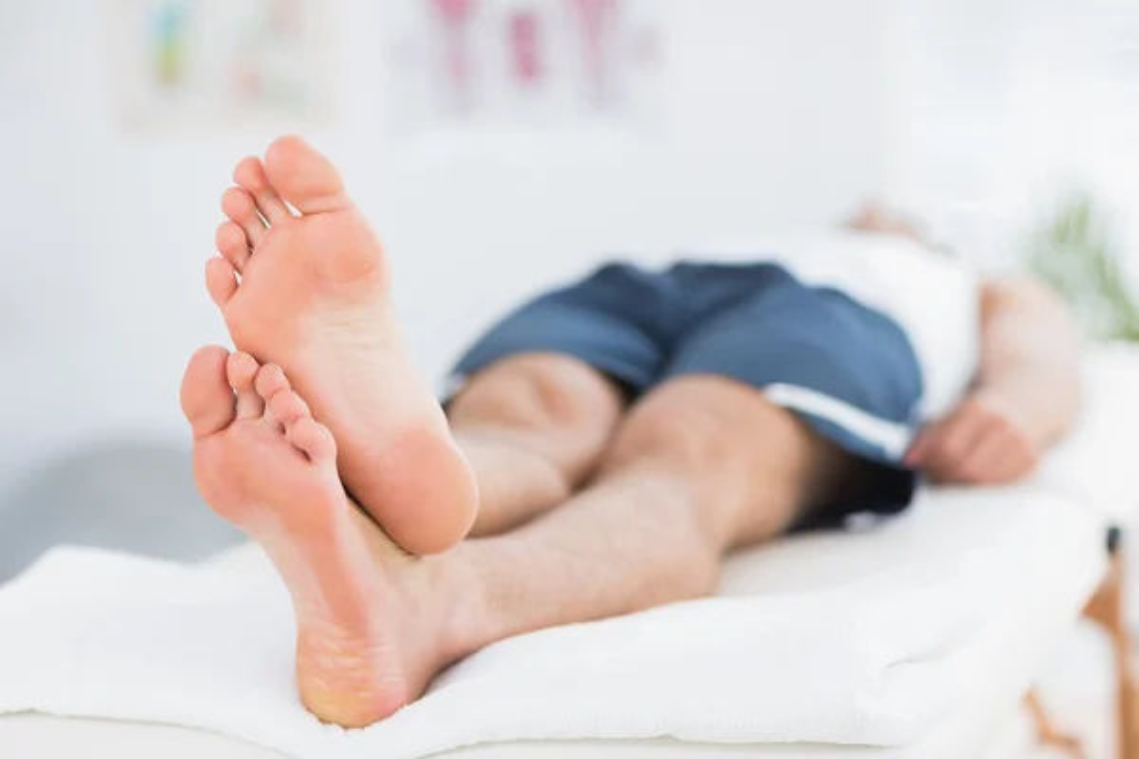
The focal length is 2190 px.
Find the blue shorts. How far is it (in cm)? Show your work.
Pixel: (741, 348)
Opposite edges: (536, 298), (919, 397)
Apparent size = √((919 − 536)² + (397 − 298)²) = 396 px
True size ≈ 41.0 cm
Distance = focal length × true size / apparent size = 2190 × 41.0 / 396 = 226.7 cm
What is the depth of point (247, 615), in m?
1.774
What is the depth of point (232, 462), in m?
1.536
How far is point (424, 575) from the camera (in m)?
1.659
